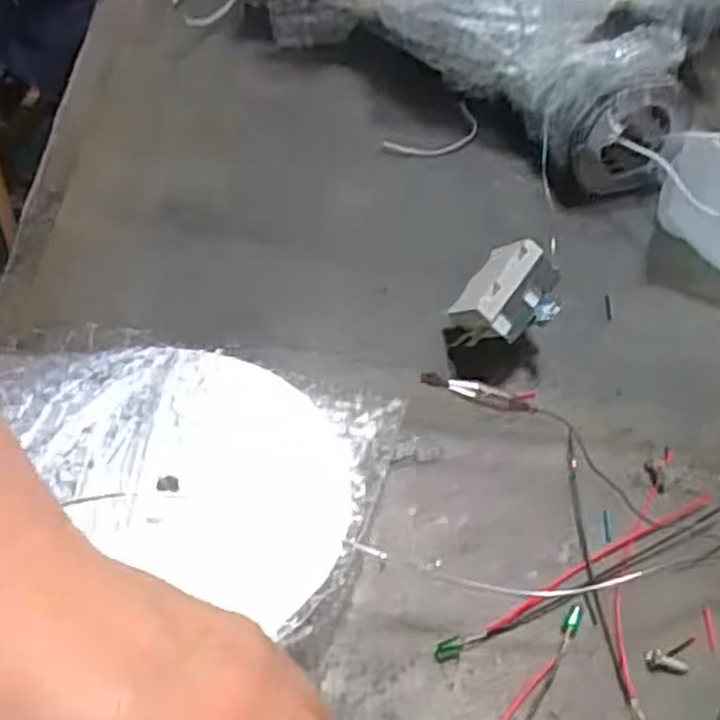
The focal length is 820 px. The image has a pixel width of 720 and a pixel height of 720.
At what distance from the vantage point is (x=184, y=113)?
1.408ft

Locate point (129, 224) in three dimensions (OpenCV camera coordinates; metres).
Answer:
(-0.102, -0.058, 0.372)

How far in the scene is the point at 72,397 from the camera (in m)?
0.28

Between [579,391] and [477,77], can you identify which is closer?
[579,391]

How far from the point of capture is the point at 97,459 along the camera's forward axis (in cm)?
25.5

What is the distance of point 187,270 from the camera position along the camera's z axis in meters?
0.37

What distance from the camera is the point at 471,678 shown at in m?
0.26

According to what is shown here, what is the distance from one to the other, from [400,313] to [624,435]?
0.345ft

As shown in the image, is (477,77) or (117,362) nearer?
(117,362)

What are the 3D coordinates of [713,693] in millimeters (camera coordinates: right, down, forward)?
(117, 110, 263)

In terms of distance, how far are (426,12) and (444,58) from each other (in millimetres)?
30

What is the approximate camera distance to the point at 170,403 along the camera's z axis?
0.932ft

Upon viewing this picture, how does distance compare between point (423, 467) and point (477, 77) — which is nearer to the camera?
point (423, 467)

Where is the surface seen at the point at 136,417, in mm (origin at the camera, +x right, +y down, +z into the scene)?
(-73, 19, 266)

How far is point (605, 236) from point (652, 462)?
0.12 meters

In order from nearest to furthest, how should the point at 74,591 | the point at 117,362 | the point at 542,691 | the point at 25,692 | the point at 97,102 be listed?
1. the point at 25,692
2. the point at 74,591
3. the point at 542,691
4. the point at 117,362
5. the point at 97,102

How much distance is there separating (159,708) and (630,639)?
0.566 ft

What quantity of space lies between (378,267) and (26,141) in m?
0.96

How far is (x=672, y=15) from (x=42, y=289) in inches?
13.09

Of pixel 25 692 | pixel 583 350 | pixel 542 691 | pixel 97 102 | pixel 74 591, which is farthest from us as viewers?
pixel 97 102

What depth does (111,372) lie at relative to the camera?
28.6 cm

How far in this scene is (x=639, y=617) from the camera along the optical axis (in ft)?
0.91

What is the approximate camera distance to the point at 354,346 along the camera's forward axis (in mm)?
341
